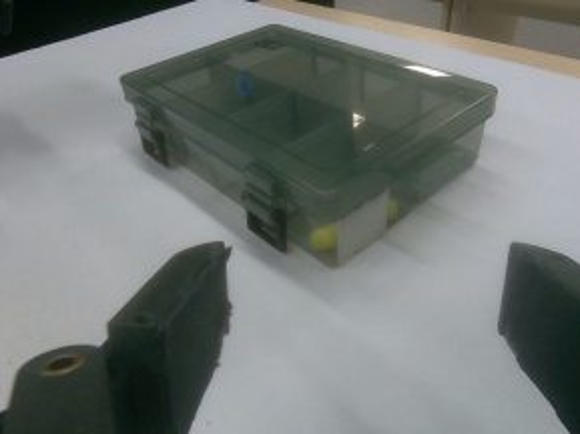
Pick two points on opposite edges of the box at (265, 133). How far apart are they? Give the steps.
Actual span ≈ 20.7 cm
Edges: (125, 93), (442, 184)
Span in pixels = √((442 − 125)² + (184 − 93)²) = 330 px
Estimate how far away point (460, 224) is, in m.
0.230
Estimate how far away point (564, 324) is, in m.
0.079
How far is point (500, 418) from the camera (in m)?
0.156
